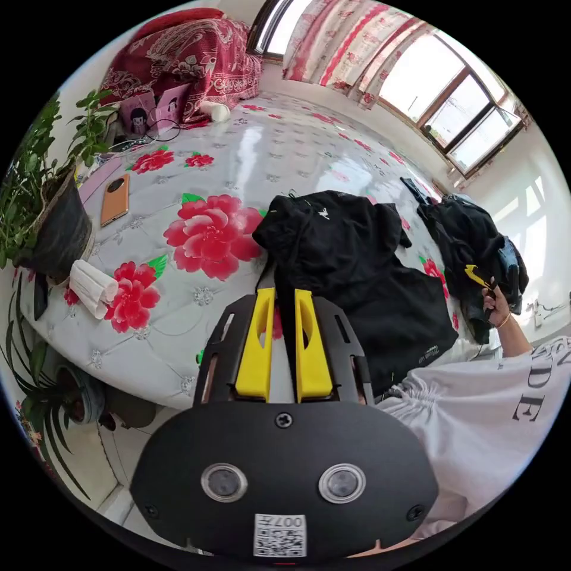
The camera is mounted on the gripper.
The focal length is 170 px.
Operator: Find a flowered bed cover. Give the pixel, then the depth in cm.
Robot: (195, 298), 31.8cm
